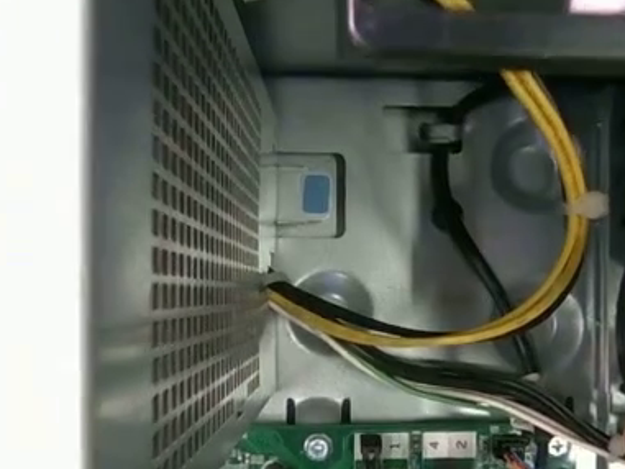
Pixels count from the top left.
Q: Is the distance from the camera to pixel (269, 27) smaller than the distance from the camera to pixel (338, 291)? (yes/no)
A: yes
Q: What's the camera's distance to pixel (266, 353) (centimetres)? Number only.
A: 17.9
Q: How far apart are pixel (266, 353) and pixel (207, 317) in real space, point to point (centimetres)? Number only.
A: 7.8
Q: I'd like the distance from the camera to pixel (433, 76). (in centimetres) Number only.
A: 20.9
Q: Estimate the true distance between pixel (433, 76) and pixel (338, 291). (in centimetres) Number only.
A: 7.4
